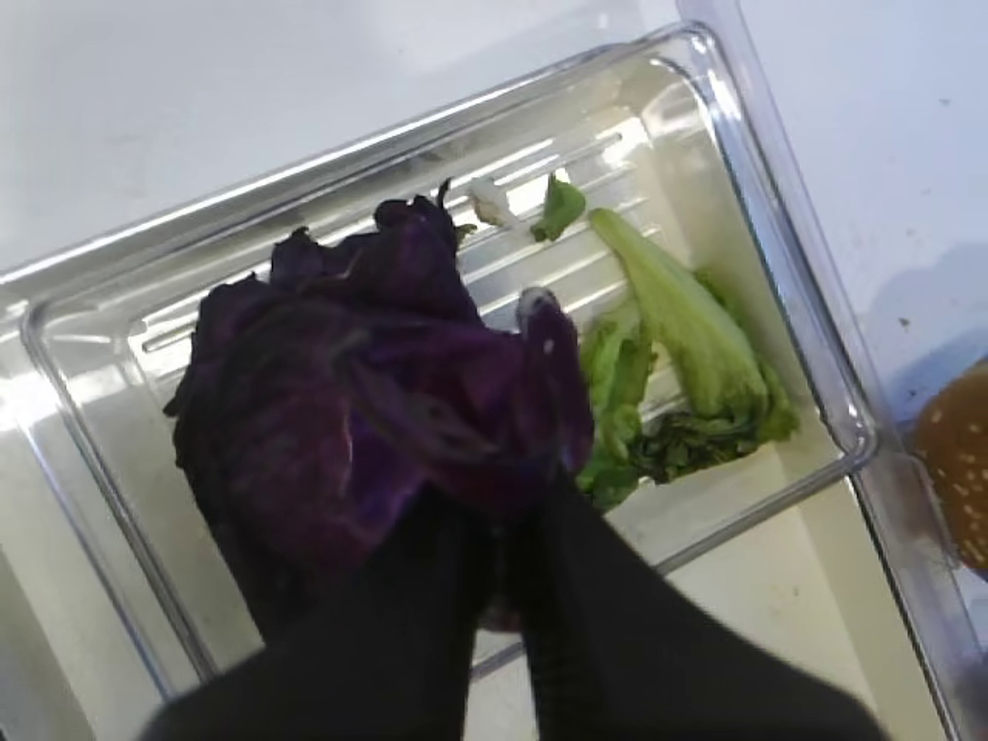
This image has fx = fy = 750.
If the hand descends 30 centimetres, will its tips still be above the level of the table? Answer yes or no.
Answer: no
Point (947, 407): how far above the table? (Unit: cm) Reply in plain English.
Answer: It's 3.6 centimetres up.
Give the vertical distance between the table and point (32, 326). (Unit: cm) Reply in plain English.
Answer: It's 4.0 centimetres up.
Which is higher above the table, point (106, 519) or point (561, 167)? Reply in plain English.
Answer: Point (106, 519) is higher.
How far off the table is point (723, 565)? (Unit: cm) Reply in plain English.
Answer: Its height is 0.0 centimetres.
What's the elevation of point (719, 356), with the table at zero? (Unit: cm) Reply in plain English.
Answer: Its height is 1.5 centimetres.
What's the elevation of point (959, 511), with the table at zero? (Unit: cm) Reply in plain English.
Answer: Its height is 3.9 centimetres.
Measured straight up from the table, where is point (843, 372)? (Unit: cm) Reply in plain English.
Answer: Its height is 2.6 centimetres.
